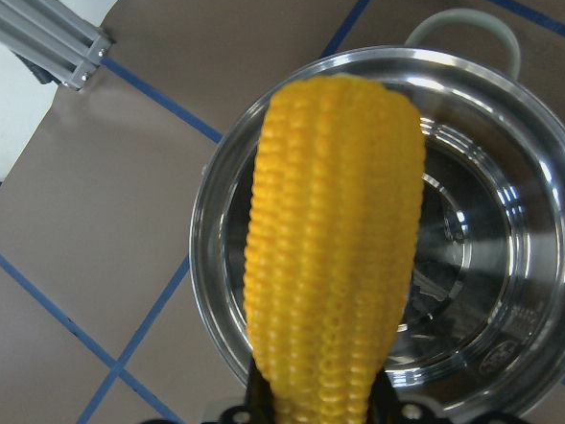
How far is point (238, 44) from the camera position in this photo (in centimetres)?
46.1

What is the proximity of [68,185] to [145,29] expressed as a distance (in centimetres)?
19.2

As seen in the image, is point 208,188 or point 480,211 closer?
point 208,188

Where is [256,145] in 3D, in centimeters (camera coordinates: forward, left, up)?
(30.9, 1.8, 4.6)

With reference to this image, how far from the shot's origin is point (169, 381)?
43.5 cm

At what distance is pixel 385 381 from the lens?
5.23 inches

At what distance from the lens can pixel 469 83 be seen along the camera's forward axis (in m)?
0.28

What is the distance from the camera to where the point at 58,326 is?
47.2 cm

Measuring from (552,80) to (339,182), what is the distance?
14.11 inches

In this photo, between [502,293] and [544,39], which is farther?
[544,39]

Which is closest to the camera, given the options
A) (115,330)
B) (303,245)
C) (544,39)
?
(303,245)

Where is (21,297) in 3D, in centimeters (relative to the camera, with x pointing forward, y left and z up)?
(48.7, 28.9, -9.5)

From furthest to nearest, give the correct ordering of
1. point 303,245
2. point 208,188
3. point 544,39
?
point 544,39 > point 208,188 > point 303,245

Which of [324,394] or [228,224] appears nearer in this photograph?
[324,394]

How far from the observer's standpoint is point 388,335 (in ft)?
0.44

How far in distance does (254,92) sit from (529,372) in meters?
0.34

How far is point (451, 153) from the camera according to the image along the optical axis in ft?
1.09

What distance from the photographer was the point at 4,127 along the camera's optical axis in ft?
1.99

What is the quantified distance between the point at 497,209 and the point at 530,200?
3.1 centimetres

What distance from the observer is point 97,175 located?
0.48 m

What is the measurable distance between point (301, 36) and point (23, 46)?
274 mm

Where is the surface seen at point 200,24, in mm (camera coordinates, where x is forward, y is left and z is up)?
(474, 88, 200)

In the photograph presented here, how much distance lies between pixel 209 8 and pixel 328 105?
405 millimetres
